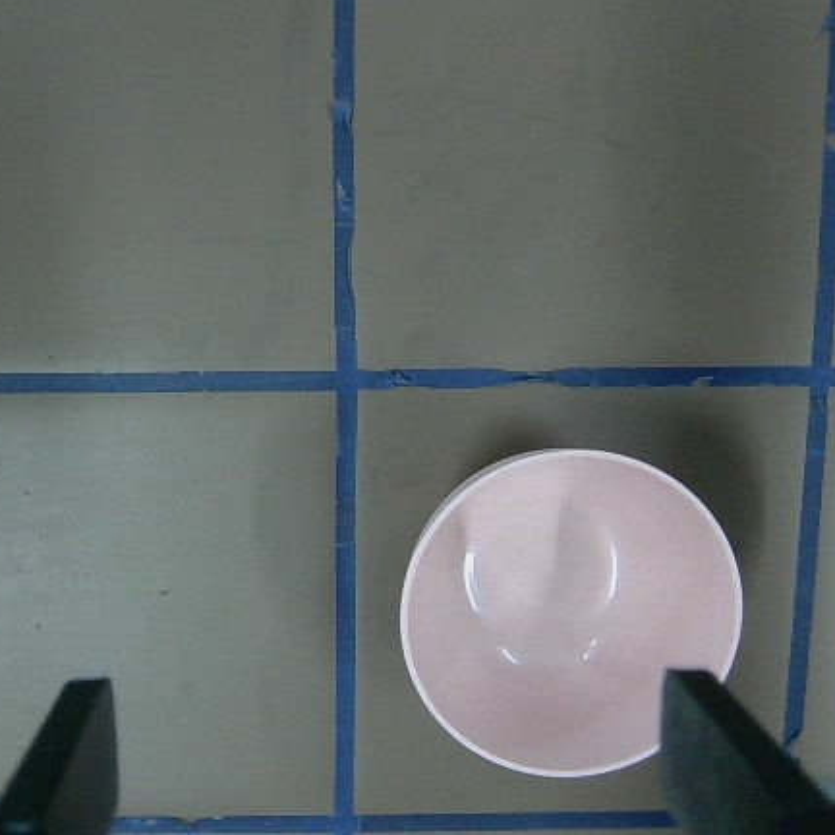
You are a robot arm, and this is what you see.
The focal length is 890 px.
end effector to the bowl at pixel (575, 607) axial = 289mm
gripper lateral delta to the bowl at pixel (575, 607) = right by 119mm
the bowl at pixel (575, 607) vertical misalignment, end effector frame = down by 90mm
